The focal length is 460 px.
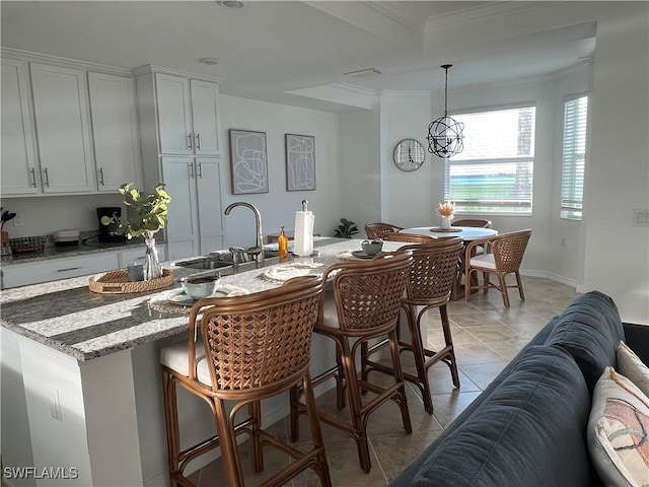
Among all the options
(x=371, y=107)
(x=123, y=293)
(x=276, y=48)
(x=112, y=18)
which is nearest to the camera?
(x=123, y=293)

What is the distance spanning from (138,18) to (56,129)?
137 centimetres

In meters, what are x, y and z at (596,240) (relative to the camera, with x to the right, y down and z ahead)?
(1.92, -0.02, 3.26)

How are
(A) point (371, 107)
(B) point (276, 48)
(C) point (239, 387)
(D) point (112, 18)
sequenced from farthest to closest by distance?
(A) point (371, 107) → (B) point (276, 48) → (D) point (112, 18) → (C) point (239, 387)

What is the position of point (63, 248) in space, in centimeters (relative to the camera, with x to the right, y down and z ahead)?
(-218, 4, 386)

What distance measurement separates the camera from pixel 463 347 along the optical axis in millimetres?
3801

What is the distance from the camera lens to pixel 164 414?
6.55 feet

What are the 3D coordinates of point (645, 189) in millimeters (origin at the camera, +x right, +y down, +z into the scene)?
(2115, -357, 3049)

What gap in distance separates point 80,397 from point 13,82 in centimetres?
301

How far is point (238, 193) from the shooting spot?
18.2ft

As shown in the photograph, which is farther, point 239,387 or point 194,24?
point 194,24

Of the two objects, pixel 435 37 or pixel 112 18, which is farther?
pixel 435 37

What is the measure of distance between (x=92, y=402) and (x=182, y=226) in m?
3.06

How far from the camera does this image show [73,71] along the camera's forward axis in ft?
12.3

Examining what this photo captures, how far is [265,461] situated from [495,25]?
3416 millimetres

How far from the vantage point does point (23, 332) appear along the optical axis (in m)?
1.55

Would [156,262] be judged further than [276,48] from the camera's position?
No

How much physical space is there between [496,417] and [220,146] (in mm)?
4195

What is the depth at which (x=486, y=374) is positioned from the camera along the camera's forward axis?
3.26 m

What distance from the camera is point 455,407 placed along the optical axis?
9.22ft

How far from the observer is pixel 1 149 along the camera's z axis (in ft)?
11.1

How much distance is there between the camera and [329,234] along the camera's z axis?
7.13 meters

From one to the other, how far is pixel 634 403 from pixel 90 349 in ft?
4.85
